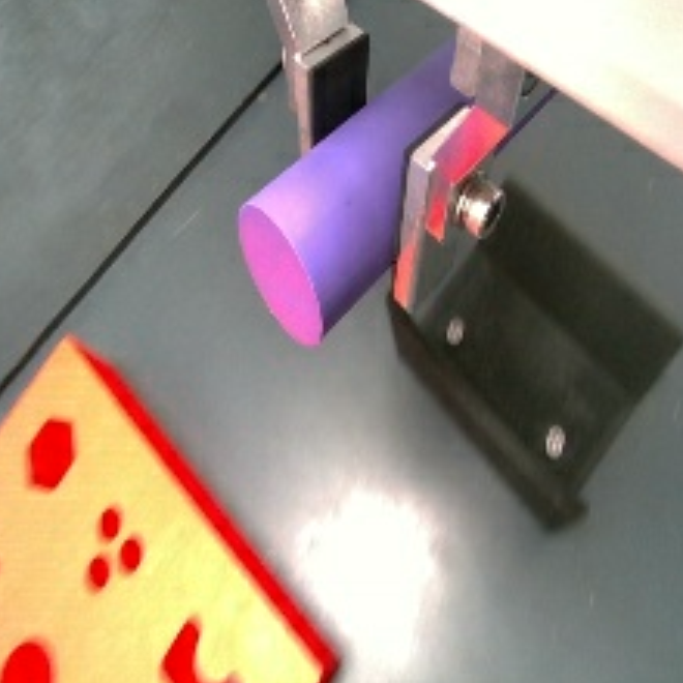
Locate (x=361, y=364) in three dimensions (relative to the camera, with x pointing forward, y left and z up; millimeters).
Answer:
(327, -14, -12)

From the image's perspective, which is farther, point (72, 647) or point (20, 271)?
point (20, 271)

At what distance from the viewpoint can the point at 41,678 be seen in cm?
28.6

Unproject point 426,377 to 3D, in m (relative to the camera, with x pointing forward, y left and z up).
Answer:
(0.293, -0.051, -0.016)

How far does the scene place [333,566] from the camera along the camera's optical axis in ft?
0.976

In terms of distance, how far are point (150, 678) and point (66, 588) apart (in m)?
0.066

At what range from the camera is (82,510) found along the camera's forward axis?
28.5cm

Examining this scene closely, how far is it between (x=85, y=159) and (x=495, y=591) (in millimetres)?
361

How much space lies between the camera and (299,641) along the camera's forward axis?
0.810 ft

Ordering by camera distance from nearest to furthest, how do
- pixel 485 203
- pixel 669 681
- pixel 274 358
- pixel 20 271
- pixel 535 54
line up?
1. pixel 535 54
2. pixel 485 203
3. pixel 669 681
4. pixel 274 358
5. pixel 20 271

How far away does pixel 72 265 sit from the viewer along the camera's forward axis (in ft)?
1.234

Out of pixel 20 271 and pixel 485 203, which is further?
pixel 20 271

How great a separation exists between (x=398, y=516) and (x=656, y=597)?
0.141m

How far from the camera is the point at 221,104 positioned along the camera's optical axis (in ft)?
1.283

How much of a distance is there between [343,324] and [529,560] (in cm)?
15.9

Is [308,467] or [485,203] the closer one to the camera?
[485,203]

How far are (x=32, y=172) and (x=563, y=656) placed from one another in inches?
16.58

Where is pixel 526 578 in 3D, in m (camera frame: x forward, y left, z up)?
(0.275, -0.104, -0.100)

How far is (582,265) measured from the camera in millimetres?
282

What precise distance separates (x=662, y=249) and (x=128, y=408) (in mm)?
351

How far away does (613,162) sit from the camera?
0.328 m

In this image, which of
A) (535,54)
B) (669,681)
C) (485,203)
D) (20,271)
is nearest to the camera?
(535,54)

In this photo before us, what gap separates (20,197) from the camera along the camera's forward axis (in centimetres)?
35.4
